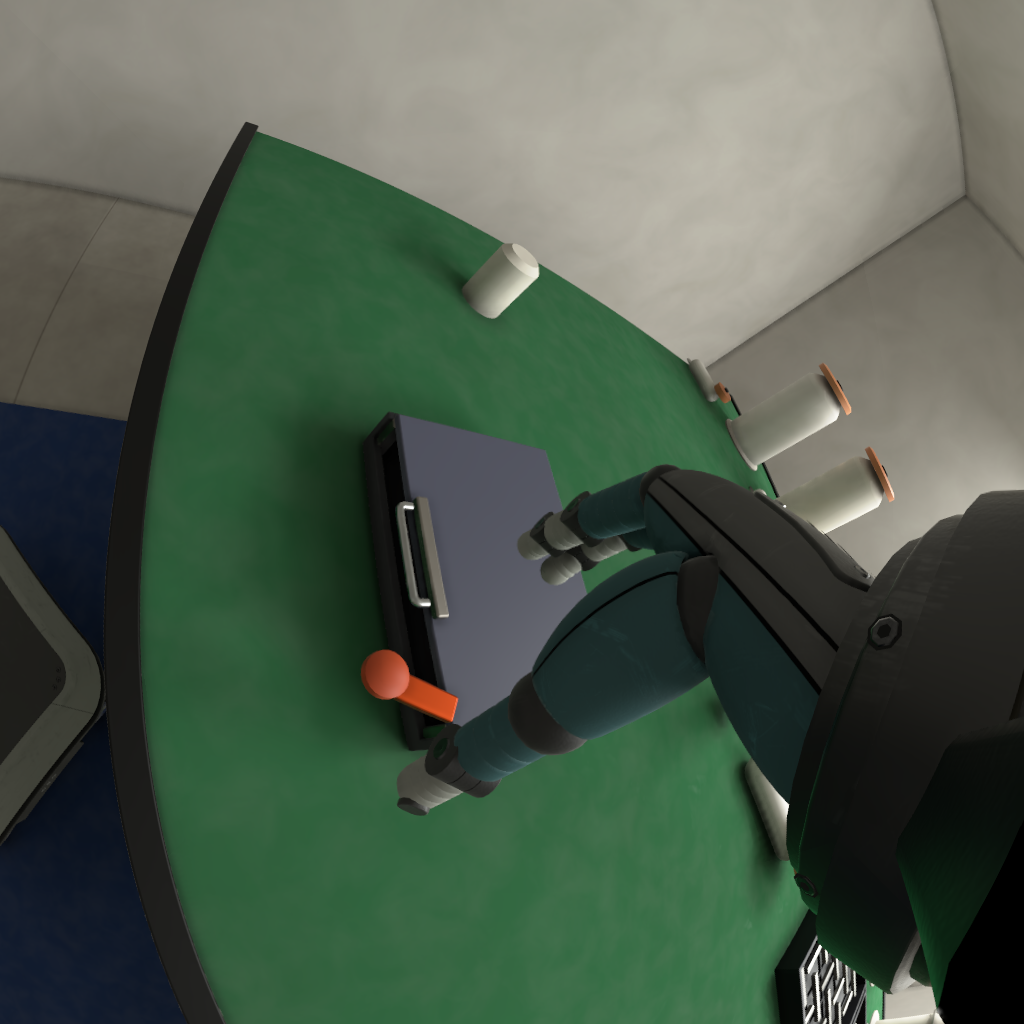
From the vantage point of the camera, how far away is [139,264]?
1.047 m

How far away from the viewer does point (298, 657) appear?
11.54 inches

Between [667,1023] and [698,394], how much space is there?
1.355m

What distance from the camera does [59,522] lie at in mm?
704

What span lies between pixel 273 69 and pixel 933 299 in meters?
3.229

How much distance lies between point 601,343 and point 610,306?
1578 mm

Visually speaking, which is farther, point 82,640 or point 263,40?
point 263,40

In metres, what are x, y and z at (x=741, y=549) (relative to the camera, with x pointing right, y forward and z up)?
(0.036, 0.071, -0.006)

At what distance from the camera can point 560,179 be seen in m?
1.552

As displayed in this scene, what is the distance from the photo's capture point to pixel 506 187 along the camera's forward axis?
1.549m

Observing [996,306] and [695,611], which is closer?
[695,611]

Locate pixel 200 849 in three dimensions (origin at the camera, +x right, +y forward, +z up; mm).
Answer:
(-179, 190, -194)

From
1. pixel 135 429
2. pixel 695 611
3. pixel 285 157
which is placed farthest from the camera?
pixel 285 157

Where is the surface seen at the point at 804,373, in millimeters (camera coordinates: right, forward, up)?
(1739, 2443, 823)

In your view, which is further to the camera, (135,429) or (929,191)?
(929,191)

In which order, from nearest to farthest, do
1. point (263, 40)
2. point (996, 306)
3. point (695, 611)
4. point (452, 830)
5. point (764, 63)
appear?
point (695, 611) < point (452, 830) < point (263, 40) < point (764, 63) < point (996, 306)

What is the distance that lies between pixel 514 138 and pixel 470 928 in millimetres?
1955

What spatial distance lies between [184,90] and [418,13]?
74.6cm

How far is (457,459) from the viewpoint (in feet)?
1.308

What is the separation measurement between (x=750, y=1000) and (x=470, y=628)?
0.732 meters

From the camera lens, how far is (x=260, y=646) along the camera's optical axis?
27.8 cm

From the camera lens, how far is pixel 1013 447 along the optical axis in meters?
1.498

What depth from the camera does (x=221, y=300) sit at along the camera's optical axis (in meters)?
0.363
